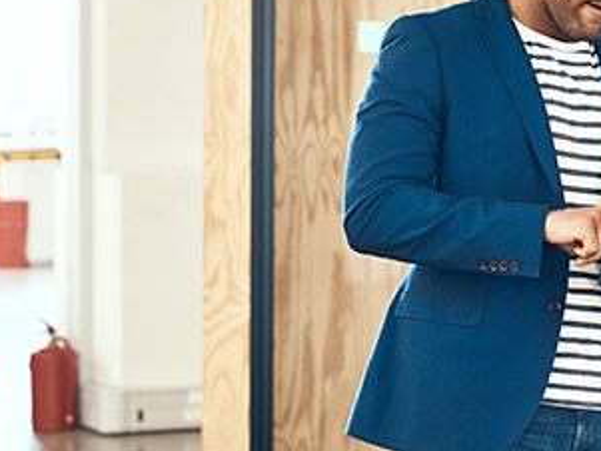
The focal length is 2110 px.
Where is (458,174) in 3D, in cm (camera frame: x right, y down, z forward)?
(22, -7, 292)

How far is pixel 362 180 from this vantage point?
2887mm

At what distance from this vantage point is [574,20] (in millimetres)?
2866

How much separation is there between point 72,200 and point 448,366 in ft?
18.4

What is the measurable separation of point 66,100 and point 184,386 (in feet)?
4.09

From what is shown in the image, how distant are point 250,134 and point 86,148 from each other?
9.04ft

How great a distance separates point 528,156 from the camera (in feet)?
9.54

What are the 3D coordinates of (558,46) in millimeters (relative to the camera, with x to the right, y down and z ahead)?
(363, -252, 2961)

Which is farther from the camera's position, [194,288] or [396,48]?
[194,288]

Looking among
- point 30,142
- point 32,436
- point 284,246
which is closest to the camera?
point 284,246

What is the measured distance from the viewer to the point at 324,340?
5785mm

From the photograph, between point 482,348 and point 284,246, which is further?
point 284,246

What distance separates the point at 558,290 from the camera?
288cm

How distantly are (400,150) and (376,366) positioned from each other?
12.5 inches

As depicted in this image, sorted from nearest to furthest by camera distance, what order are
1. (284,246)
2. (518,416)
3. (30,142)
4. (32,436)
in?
1. (518,416)
2. (284,246)
3. (32,436)
4. (30,142)

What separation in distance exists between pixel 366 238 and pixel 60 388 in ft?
18.2

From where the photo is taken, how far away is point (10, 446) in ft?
26.1

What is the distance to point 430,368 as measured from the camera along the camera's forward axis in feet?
9.51

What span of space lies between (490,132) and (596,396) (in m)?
0.39

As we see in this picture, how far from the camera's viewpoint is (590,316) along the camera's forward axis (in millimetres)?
2910

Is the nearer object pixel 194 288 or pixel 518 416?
pixel 518 416

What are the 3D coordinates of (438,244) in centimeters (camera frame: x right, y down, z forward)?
(18, 3, 282)

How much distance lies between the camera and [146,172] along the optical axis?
8237 millimetres
